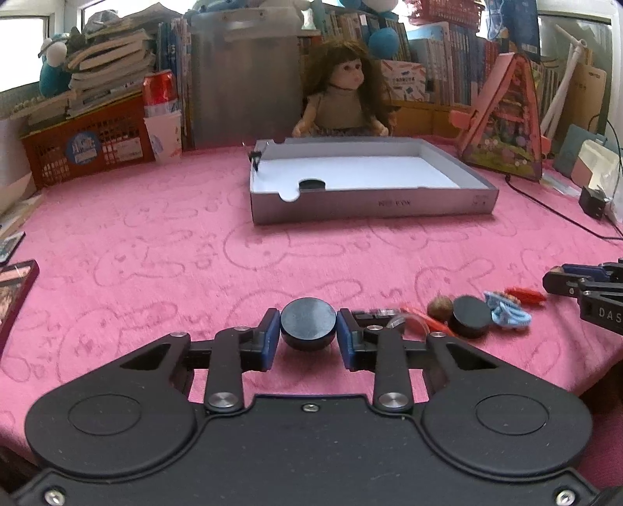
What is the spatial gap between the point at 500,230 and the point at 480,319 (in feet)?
0.571

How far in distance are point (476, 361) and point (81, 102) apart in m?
0.724

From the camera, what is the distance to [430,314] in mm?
181

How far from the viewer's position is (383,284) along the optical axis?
8.77 inches

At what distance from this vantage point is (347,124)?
52.6cm

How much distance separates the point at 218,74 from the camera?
0.508 m

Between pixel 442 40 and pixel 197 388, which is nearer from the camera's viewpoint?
pixel 197 388

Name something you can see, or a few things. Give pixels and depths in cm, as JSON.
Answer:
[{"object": "red basket", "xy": [86, 152], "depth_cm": 48.9}, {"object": "round black disc", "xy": [308, 320], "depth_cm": 14.6}, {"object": "doll", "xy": [347, 101], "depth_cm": 50.4}, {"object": "grey cardboard tray", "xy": [370, 202], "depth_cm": 29.6}]

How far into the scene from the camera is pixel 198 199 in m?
0.354

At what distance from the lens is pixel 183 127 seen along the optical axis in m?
0.537

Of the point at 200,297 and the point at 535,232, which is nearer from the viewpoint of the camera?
the point at 200,297

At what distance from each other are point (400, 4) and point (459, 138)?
44.2cm

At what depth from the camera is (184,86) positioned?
1.630 ft

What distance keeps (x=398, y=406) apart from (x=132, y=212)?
0.382 m

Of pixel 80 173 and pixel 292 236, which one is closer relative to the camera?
pixel 292 236

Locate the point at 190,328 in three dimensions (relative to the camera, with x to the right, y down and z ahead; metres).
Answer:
(-0.083, 0.058, 0.184)

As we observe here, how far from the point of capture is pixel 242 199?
0.347m

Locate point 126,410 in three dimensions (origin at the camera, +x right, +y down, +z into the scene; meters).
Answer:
(-0.041, 0.037, 0.048)
